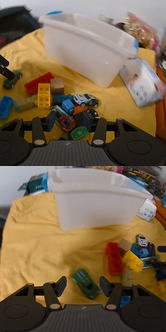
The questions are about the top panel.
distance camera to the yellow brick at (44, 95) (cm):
19.5
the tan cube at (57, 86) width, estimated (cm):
3.0
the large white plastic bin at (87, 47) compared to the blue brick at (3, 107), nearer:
blue brick
